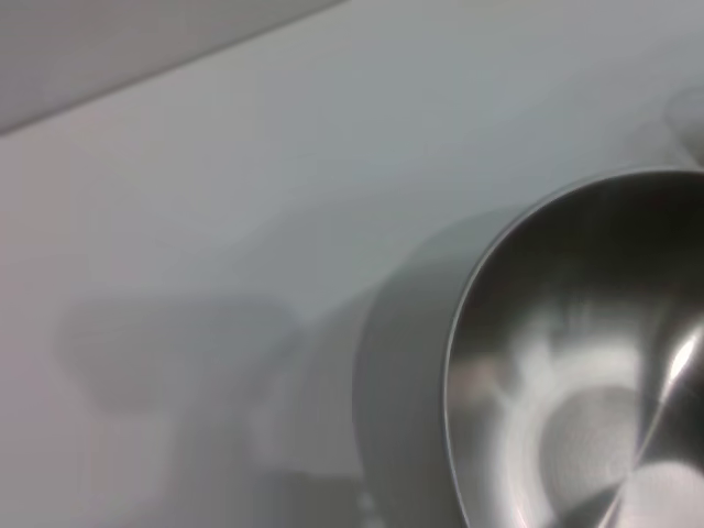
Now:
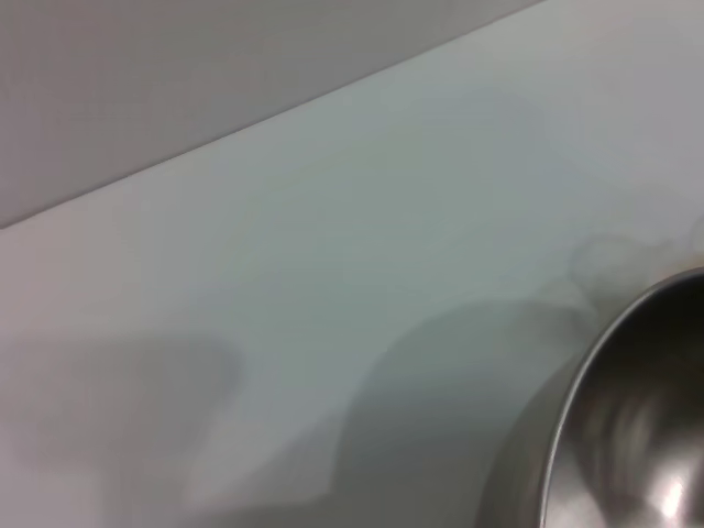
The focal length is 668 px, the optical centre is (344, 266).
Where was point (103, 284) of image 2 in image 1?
[261, 113]
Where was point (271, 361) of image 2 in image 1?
[396, 175]
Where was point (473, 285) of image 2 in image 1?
[569, 121]
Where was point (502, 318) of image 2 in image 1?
[594, 148]
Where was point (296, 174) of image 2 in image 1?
[413, 29]
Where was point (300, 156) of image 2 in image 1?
[417, 15]
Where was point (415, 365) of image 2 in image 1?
[517, 182]
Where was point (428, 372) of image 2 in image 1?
[528, 188]
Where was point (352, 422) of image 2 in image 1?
[464, 222]
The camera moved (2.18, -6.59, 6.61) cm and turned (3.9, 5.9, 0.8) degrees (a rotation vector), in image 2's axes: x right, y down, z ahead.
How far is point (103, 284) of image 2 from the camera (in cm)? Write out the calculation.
Match in image 1: (261, 113)
Lens distortion: small
Without the rotation = (261, 113) rotated by (-3.9, -5.9, -0.8) degrees = (190, 160)
Shift in y = 160 - 284 = -124 px
Pixels from centre = 160 - 266 = -106 px
Depth = (focal length * move down - pixels from centre * move ahead) / shift = (668 * (-6.59) - (-106) * 6.61) / (-124) = (-4402.12 - (-700.66)) / (-124) = -3701.46 / (-124) = 29.9 cm
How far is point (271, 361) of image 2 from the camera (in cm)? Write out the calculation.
Match in image 1: (396, 175)
Lens distortion: small
Without the rotation = (396, 175) rotated by (-3.9, -5.9, -0.8) degrees = (326, 221)
Shift in y = 221 - 361 = -140 px
Pixels from centre = 221 - 266 = -45 px
Depth = (focal length * move down - pixels from centre * move ahead) / shift = (668 * (-6.59) - (-45) * 6.61) / (-140) = (-4402.12 - (-297.45)) / (-140) = -4104.67 / (-140) = 29.3 cm
